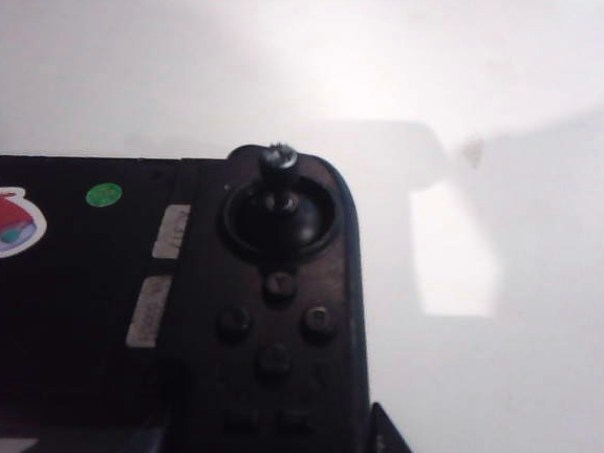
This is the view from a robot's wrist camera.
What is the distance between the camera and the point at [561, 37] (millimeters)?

225mm.

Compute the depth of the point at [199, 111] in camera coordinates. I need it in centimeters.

20.0cm.

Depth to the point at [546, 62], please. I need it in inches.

8.5in.

